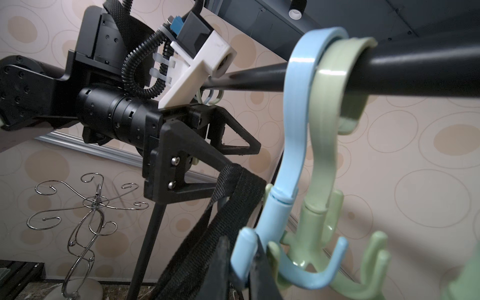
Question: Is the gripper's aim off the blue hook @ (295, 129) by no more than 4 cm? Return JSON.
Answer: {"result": false}

